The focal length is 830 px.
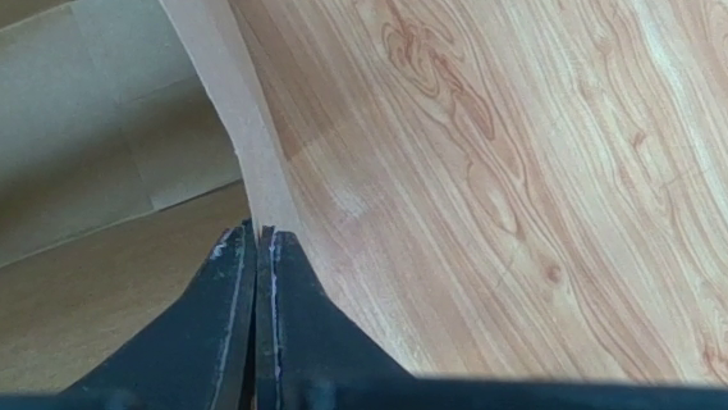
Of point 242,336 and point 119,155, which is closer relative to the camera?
point 242,336

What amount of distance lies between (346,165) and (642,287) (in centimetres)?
17.4

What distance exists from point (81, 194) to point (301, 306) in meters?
0.341

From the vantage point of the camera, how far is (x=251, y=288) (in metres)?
0.113

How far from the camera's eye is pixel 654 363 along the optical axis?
1.567 ft

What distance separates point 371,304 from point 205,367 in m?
0.373

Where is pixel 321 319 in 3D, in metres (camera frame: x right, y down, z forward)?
(-0.006, 0.014, 0.102)

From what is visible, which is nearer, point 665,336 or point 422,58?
point 422,58

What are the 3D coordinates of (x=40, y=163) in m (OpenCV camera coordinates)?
(-0.168, -0.021, 0.409)

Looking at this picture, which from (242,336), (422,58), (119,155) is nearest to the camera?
(242,336)

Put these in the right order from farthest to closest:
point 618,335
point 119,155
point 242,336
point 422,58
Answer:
point 618,335 → point 422,58 → point 119,155 → point 242,336

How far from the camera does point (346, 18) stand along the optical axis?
0.432 meters

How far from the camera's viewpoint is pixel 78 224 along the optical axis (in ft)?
1.378

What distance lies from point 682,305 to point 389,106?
192 mm

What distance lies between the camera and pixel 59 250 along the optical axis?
41.0 cm

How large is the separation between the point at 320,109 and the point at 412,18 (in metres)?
0.068

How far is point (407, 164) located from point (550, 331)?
0.394ft

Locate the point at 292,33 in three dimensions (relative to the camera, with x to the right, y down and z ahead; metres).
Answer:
(-0.039, -0.090, 0.430)

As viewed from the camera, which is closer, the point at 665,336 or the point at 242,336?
the point at 242,336

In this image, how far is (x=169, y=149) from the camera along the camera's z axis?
0.415 meters

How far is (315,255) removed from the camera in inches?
17.67

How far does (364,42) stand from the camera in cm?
43.5

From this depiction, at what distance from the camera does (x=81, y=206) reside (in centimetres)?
41.7
